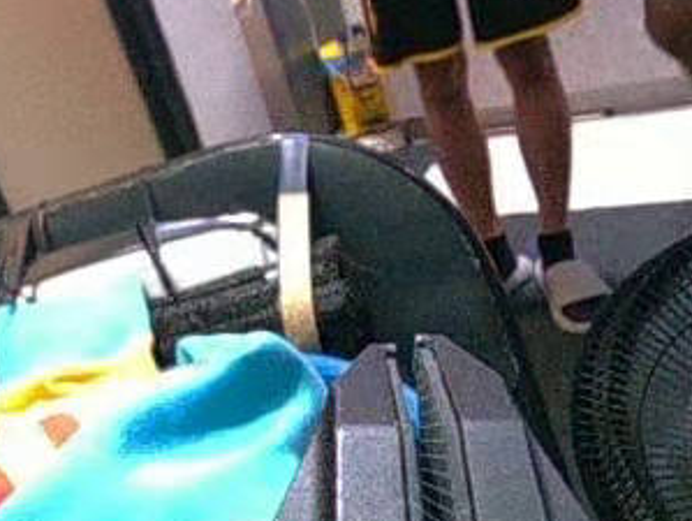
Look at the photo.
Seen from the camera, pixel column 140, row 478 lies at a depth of 24.5 centimeters.
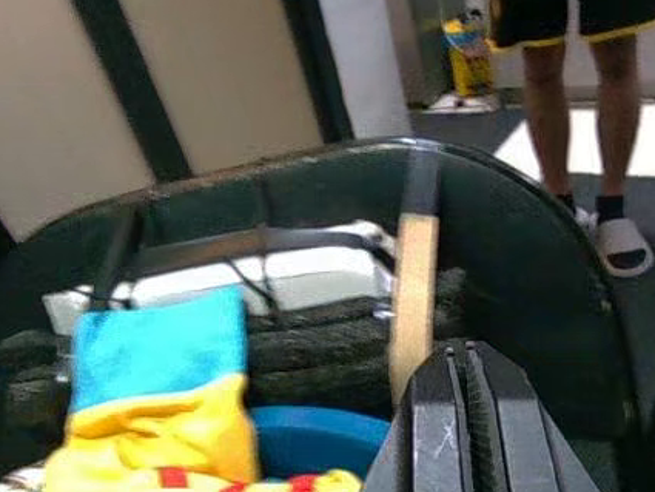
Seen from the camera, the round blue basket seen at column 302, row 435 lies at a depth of 26.7 centimeters.
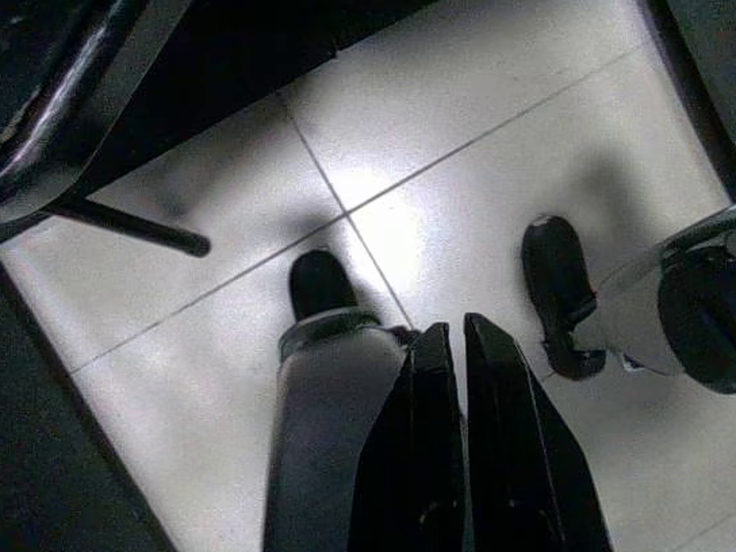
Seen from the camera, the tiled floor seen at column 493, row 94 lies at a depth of 61.4 centimeters.
